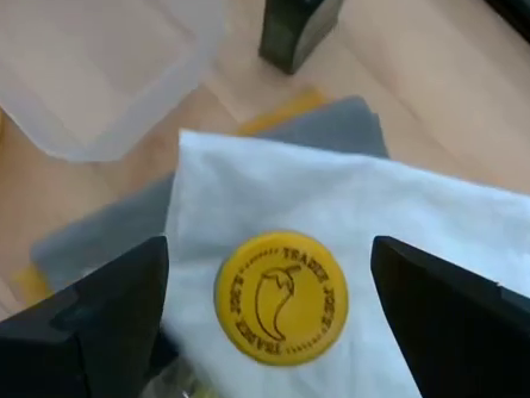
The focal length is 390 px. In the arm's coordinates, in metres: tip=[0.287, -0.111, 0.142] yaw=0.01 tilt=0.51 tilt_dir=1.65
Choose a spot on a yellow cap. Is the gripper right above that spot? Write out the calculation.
Yellow cap: at (282, 297)
Going straight down, the gripper lands at: (268, 255)
Error right in the picture: about 0.005 m
Error up in the picture: about -0.014 m
Picture right, in the arm's axes = (cos(yaw), sin(yaw)) = (cos(0.01), sin(0.01)) = (1.000, 0.010)
Picture up, in the arm's axes = (-sin(yaw), cos(yaw)) = (-0.010, 1.000)
Move = error right * picture right + error up * picture up = 0.005 * (1.000, 0.010) + (-0.014) * (-0.010, 1.000) = (0.005, -0.014) m
Target = tip + move = (0.287, -0.111) + (0.005, -0.014) = (0.292, -0.125) m
Distance to move = sqrt(0.005^2 + (-0.014)^2) = 0.015 m
Lined up (within 0.02 m)? 0.015 < 0.02, so yes
